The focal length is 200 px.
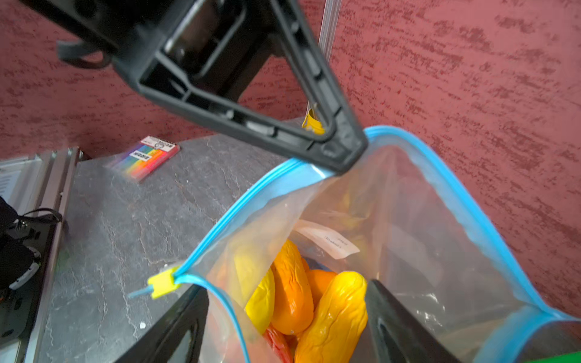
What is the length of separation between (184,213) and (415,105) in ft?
1.869

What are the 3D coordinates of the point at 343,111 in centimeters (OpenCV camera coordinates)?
(2.0, -2.2, 7.3)

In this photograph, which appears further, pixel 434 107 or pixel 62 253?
pixel 434 107

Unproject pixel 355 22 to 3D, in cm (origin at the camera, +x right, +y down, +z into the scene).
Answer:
(19.2, -40.4, 56.8)

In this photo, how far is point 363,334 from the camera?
0.813 ft

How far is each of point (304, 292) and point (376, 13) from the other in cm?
61.4

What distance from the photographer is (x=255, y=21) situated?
7.8 centimetres

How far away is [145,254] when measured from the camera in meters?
0.356

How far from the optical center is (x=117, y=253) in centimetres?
35.1

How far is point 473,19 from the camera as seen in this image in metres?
0.360

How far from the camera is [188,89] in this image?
0.071 metres

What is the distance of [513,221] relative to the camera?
384 millimetres

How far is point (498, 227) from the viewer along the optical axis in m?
0.406

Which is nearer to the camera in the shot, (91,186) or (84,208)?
(84,208)

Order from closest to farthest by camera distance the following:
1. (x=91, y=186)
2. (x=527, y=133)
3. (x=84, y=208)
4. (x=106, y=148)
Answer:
(x=527, y=133) < (x=84, y=208) < (x=91, y=186) < (x=106, y=148)

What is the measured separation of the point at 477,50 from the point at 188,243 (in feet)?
2.030

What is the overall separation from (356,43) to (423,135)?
308 mm

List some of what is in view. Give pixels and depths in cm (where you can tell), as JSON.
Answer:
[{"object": "zip-top bag", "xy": [408, 204]}, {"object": "mango", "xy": [336, 311], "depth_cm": 20.2}]
